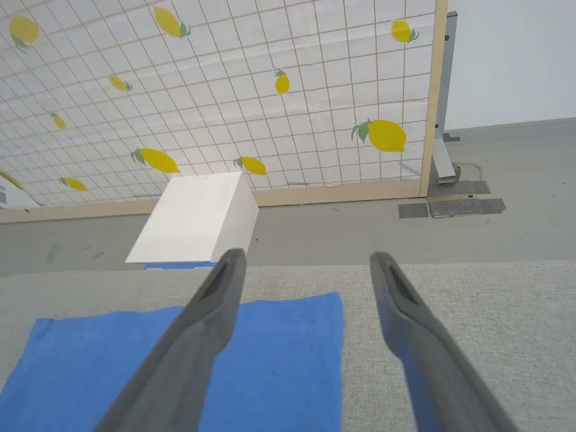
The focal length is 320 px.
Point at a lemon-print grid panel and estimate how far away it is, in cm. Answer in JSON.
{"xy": [207, 95], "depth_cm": 67.2}
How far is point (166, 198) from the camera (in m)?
0.84
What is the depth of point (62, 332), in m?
0.34
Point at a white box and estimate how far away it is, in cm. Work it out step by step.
Position in the image: (195, 218)
Edges: (148, 219), (257, 216)
Apparent span = √((257 - 148)² + (219 - 216)²) = 109 px
Actual span ≈ 27.8 cm
Depth = focal length · actual span / apparent span = 320 · 27.8 / 109 = 81.6 cm
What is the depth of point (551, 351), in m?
0.23
